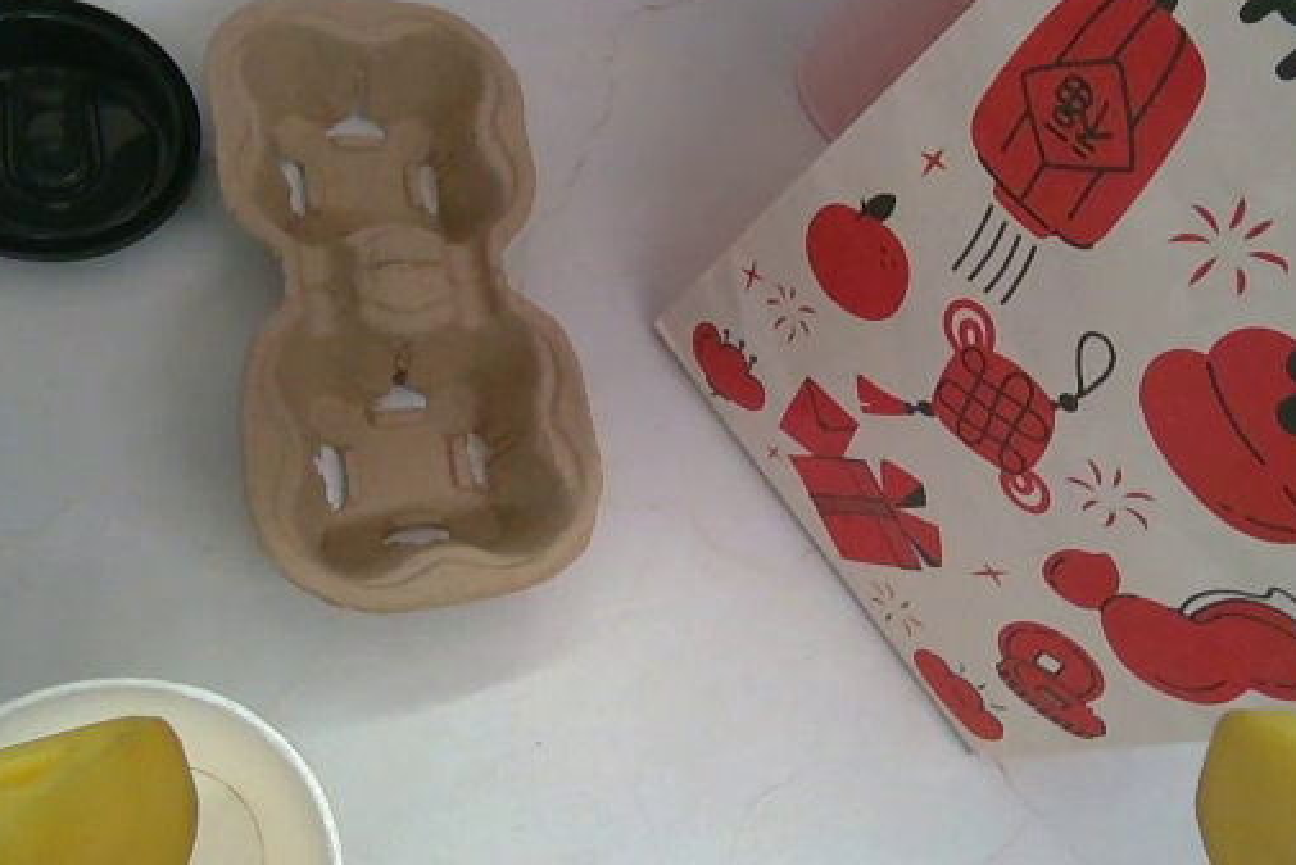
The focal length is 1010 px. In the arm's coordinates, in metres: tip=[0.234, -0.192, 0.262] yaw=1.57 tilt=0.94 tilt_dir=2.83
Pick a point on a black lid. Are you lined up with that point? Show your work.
Black lid: pixel (34, 124)
Going straight down, the gripper lands at: (376, 822)
Offset right in the image ≈ -0.136 m
Offset up in the image ≈ 0.211 m
Image right, in the arm's axes = (cos(yaw), sin(yaw)) = (cos(1.57), sin(1.57)) = (0.001, 1.000)
Image up, in the arm's axes = (-sin(yaw), cos(yaw)) = (-1.000, 0.001)
Move = offset right · image right + offset up · image up = -0.136 · (0.001, 1.000) + 0.211 · (-1.000, 0.001) = (-0.211, -0.136) m
Goal = tip + move = (0.234, -0.192) + (-0.211, -0.136) = (0.023, -0.328) m
Length of the move = √((-0.211)² + (-0.136)²) = 0.251 m
Lined up (within 0.02 m)? 0.251 ≥ 0.02, so no
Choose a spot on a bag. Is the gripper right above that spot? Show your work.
Bag: pixel (1104, 355)
Going straight down, the gripper lands at: (376, 822)
Offset right in the image ≈ 0.142 m
Offset up in the image ≈ 0.103 m
Image right, in the arm's axes = (cos(yaw), sin(yaw)) = (cos(1.57), sin(1.57)) = (0.001, 1.000)
Image up, in the arm's axes = (-sin(yaw), cos(yaw)) = (-1.000, 0.001)
Move = offset right · image right + offset up · image up = 0.142 · (0.001, 1.000) + 0.103 · (-1.000, 0.001) = (-0.103, 0.142) m
Goal = tip + move = (0.234, -0.192) + (-0.103, 0.142) = (0.131, -0.050) m
Length of the move = √((-0.103)² + 0.142²) = 0.175 m
Lined up (within 0.02 m)? 0.175 ≥ 0.02, so no
